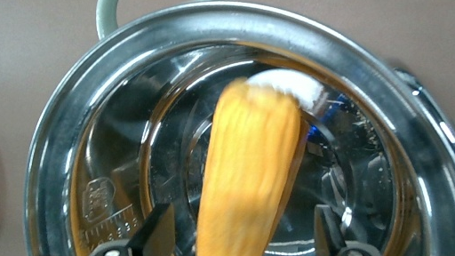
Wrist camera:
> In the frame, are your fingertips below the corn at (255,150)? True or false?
True.
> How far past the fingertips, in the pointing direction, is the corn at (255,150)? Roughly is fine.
Along where the gripper points, the separation between its tips and the corn at (255,150) is 3 cm.
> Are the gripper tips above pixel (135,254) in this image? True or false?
True.
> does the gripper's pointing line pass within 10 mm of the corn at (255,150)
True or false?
false
